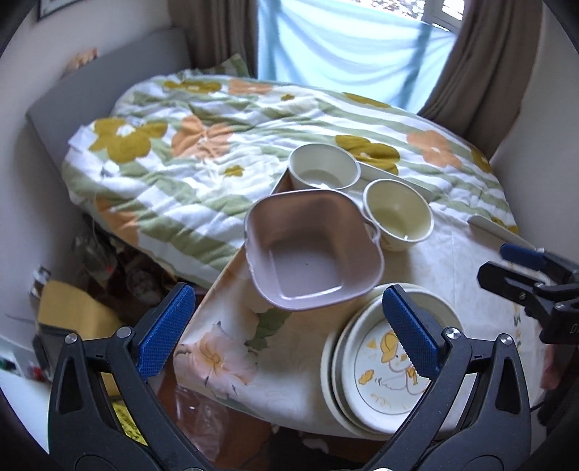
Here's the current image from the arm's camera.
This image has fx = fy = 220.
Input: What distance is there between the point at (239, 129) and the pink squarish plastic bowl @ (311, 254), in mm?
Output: 608
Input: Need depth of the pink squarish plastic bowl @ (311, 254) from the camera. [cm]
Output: 27.8
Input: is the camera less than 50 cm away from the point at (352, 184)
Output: Yes.
